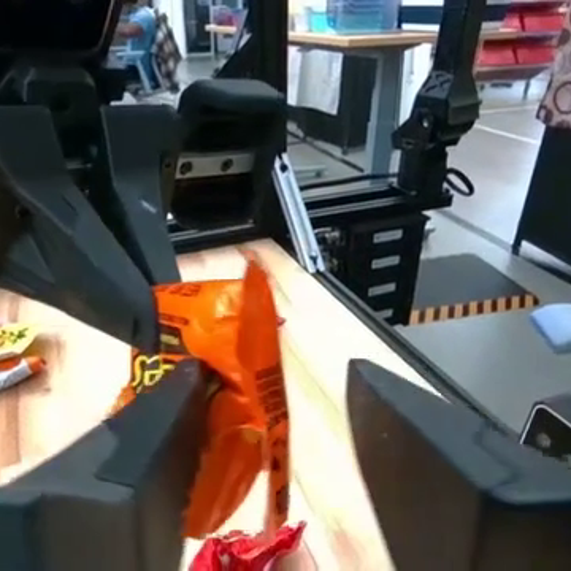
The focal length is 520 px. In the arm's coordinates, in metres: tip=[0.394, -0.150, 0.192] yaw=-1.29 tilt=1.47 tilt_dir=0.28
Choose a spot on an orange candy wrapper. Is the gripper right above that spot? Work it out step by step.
Orange candy wrapper: at (216, 314)
Going straight down, the gripper lands at: (277, 380)
Gap right in the image ≈ -0.012 m
Gap up in the image ≈ 0.009 m
Image right, in the arm's axes = (cos(yaw), sin(yaw)) = (cos(-1.29), sin(-1.29)) = (0.277, -0.961)
Image up, in the arm's axes = (-sin(yaw), cos(yaw)) = (0.961, 0.277)
Move = gap right × image right + gap up × image up = -0.012 × (0.277, -0.961) + 0.009 × (0.961, 0.277) = (0.005, 0.014) m
New position = tip + move = (0.394, -0.150) + (0.005, 0.014) = (0.399, -0.136) m
Length of the move = √(0.005² + 0.014²) = 0.015 m
Lined up (within 0.02 m)? 0.015 < 0.02, so yes
